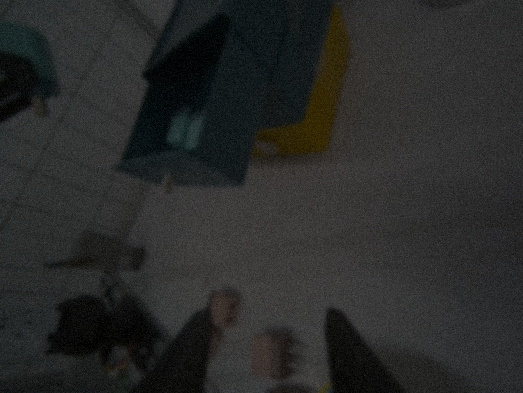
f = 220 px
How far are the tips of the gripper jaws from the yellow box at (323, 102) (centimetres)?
30.0 cm
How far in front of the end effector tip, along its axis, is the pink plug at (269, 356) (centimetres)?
9.3 cm
